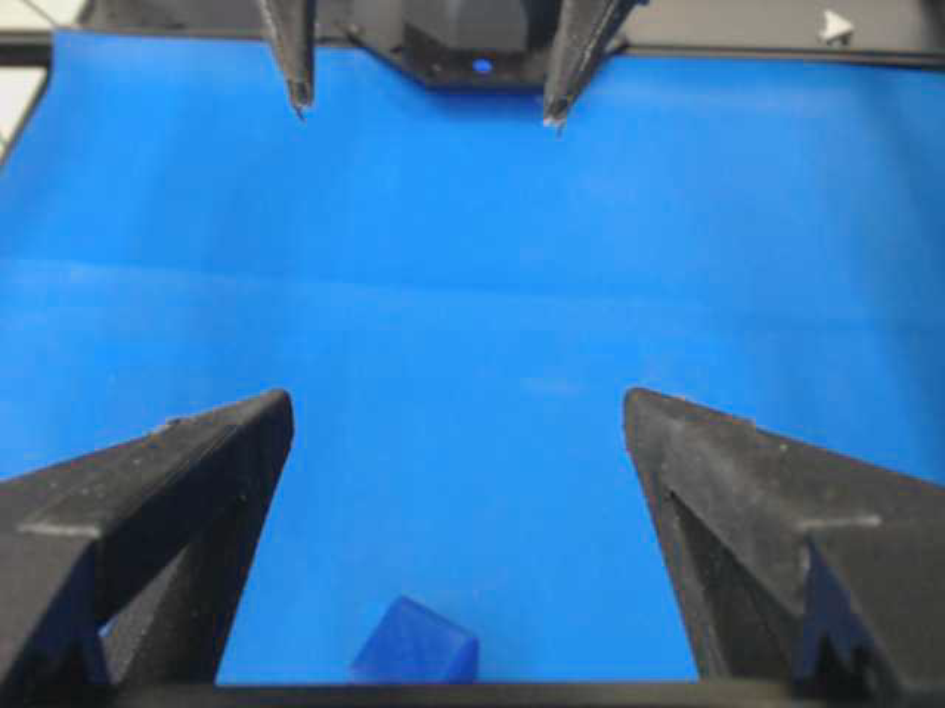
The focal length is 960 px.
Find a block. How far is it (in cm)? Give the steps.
Pixel: (417, 645)
Edge pixels: (366, 640), (479, 640)
Apparent size = 479 - 366 = 113 px
True size ≈ 4.4 cm
Depth = focal length × true size / apparent size = 960 × 4.4 / 113 = 37.4 cm
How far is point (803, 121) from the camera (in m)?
0.64
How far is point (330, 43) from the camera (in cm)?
68.9
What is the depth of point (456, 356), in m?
0.51
